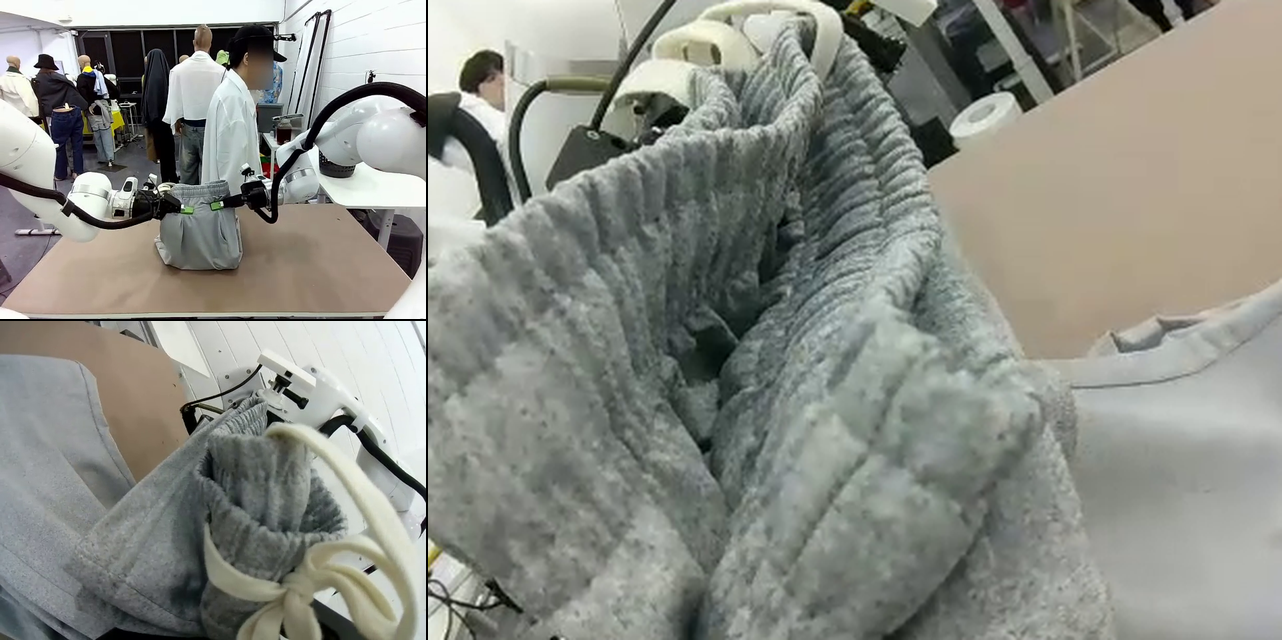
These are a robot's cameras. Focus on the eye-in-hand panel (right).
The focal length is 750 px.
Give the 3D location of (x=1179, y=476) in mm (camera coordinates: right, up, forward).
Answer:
(151, -72, 323)

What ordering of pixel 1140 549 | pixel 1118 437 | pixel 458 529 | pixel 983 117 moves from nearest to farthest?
1. pixel 458 529
2. pixel 1140 549
3. pixel 1118 437
4. pixel 983 117

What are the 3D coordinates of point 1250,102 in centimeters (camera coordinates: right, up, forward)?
(29.4, 15.7, 48.8)

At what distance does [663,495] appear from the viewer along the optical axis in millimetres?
92

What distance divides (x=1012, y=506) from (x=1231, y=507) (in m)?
0.258

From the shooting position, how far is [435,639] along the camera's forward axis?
2.636 ft

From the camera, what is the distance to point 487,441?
0.080m

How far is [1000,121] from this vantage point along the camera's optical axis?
5.983ft

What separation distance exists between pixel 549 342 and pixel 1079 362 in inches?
14.71

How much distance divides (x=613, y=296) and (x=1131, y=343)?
1.197 feet

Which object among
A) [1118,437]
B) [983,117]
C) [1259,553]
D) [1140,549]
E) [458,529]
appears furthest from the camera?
[983,117]

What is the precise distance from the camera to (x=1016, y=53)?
2086 mm

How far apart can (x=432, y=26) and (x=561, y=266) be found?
4.519 meters

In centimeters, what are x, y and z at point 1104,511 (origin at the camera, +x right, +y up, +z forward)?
(11.9, -9.0, 33.7)

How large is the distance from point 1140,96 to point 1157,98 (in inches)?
0.97

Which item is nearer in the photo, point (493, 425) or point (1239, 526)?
point (493, 425)

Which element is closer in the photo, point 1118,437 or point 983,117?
point 1118,437

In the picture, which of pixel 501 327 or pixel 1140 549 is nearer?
pixel 501 327

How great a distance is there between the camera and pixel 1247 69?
20.46 inches

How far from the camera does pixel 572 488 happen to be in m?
0.085

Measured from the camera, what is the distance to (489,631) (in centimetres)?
83.4

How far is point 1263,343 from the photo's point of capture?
343 millimetres

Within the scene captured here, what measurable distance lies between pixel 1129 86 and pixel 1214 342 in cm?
34.2
